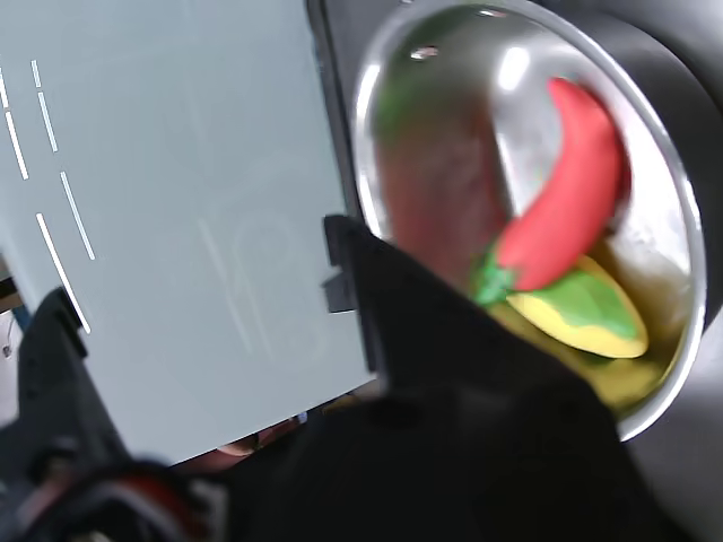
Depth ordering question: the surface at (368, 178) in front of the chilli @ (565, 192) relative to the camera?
No
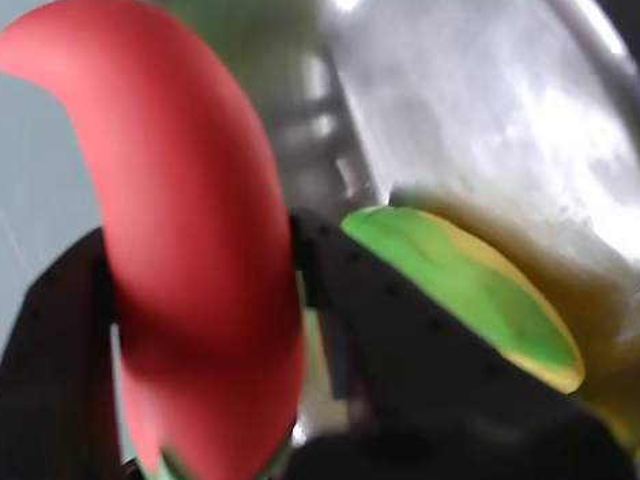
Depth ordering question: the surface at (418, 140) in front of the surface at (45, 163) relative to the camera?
Yes
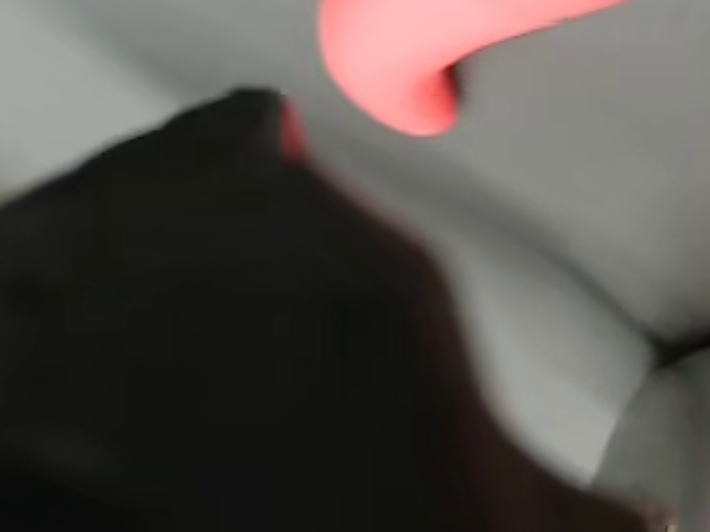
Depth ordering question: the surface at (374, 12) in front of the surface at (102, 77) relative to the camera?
Yes
